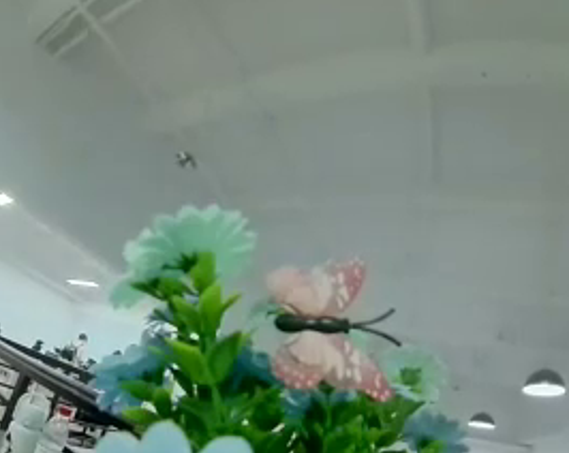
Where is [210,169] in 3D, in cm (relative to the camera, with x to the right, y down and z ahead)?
(-84.7, -68.9, 384.6)

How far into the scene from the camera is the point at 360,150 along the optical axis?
3176 millimetres

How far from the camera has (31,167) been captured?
7.932ft

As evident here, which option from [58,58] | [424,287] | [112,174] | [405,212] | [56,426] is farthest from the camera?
[424,287]

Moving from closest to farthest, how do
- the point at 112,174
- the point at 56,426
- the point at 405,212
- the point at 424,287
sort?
the point at 56,426
the point at 112,174
the point at 405,212
the point at 424,287

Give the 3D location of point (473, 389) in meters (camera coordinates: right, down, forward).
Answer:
(3.739, 2.824, 5.469)

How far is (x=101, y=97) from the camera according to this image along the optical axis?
2878 mm

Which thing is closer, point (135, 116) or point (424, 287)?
point (135, 116)

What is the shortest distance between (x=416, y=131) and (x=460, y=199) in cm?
91.9

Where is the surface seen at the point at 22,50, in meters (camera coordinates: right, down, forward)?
(-2.122, -1.715, 2.214)

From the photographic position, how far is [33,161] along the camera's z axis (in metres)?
2.423

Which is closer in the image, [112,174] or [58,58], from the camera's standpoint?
[58,58]

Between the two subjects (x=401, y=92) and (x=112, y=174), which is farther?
(x=112, y=174)

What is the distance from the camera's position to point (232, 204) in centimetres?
429.2

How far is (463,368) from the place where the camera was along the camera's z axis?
228.06 inches

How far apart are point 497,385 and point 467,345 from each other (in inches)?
49.26

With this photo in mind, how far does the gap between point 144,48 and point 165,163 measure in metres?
1.304

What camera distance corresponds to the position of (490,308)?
4365 millimetres

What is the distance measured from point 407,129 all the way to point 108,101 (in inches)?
108.56

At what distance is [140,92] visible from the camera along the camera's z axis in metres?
2.986

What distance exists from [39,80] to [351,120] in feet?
9.046

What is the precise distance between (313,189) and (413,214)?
43.98 inches

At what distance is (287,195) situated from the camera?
390.6 centimetres
